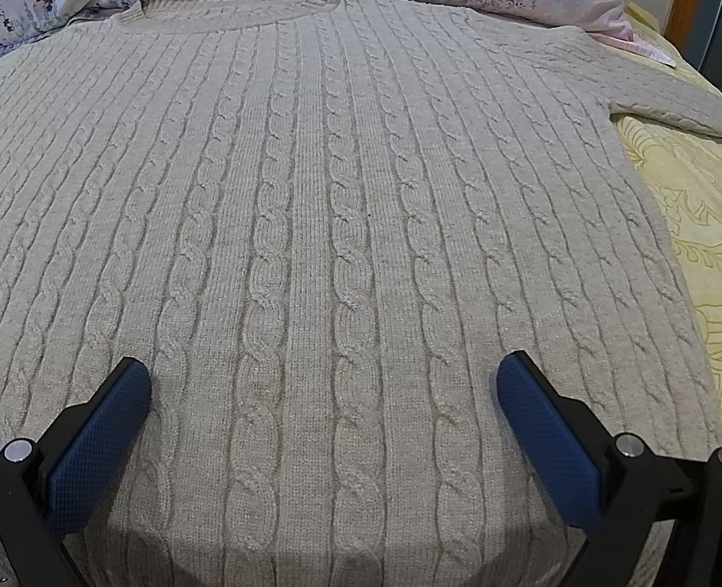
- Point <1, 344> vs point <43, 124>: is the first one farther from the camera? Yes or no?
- no
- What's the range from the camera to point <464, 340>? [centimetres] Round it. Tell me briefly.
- It's 12 centimeters away.
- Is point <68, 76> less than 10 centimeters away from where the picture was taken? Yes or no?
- no
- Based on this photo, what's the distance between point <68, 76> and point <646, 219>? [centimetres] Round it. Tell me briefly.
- Roughly 38 centimeters.
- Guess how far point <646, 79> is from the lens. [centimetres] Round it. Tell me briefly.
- About 27 centimeters from the camera.
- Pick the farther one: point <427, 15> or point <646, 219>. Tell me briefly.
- Point <427, 15> is more distant.
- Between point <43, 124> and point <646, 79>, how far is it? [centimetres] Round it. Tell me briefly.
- About 47 centimeters.
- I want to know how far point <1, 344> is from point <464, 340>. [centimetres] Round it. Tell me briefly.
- My estimate is 15 centimeters.
